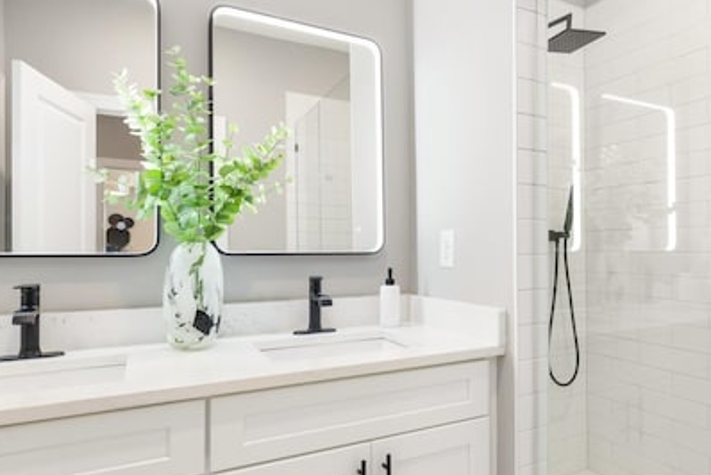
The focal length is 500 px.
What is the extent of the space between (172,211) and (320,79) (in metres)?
0.74

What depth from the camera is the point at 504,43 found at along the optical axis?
149cm

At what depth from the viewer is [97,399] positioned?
1.06 m

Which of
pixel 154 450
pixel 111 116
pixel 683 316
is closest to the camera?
pixel 154 450

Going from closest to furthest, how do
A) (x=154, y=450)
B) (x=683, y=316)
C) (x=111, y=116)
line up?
1. (x=154, y=450)
2. (x=683, y=316)
3. (x=111, y=116)

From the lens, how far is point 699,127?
4.36ft

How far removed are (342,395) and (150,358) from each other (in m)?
0.54

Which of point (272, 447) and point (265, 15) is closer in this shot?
point (272, 447)

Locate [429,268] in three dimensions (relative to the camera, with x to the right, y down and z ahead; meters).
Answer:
(0.29, 0.12, 1.87)

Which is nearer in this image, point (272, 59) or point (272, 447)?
point (272, 447)

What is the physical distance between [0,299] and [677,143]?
1.95 meters

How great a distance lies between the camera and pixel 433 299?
5.98 feet

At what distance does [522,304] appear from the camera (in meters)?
1.45

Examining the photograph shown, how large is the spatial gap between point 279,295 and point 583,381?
106cm

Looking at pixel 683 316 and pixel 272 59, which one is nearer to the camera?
pixel 683 316

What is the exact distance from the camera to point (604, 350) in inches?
57.5

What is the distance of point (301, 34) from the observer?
1874mm

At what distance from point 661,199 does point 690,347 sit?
45cm

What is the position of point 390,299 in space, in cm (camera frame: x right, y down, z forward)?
(14, 22, 183)

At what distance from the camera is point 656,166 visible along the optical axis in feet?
4.49

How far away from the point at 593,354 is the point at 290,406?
3.02ft

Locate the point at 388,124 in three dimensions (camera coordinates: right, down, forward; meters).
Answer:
(0.14, -0.45, 1.99)

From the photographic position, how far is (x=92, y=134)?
1.62 m
